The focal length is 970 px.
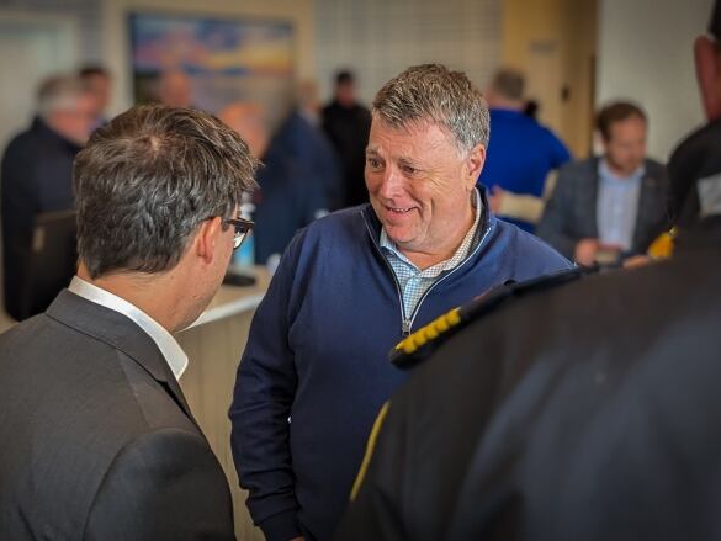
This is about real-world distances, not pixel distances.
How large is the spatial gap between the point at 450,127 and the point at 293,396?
564 mm

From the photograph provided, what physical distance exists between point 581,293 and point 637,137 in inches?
122

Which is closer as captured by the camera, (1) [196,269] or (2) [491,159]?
(1) [196,269]

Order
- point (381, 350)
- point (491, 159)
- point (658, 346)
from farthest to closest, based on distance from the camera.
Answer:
1. point (491, 159)
2. point (381, 350)
3. point (658, 346)

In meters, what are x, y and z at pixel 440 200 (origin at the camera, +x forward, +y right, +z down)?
(1.68, 0.14, -0.12)

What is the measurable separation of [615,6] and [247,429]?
3.58 meters

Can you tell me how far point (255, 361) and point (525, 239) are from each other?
0.53 m

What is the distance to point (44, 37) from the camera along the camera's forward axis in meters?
5.72

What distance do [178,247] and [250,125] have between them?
3294 mm

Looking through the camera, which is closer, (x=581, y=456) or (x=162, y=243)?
(x=581, y=456)

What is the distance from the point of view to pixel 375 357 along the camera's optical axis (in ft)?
5.32

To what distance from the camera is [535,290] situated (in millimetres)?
816

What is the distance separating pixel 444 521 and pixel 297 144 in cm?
548

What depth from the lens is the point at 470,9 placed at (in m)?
8.05

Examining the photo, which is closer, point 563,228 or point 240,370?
point 240,370

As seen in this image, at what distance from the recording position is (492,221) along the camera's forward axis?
171 cm

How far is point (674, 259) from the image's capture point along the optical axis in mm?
764

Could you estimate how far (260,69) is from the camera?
7.28 meters

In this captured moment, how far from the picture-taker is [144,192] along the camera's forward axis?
47.8 inches

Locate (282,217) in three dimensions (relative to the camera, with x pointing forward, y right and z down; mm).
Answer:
(4730, -382, -260)

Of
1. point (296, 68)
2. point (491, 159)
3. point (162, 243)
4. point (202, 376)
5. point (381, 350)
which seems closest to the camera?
point (162, 243)

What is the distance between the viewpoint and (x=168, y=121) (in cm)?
127

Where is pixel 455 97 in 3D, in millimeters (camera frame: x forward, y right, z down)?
(1670, 163, -297)
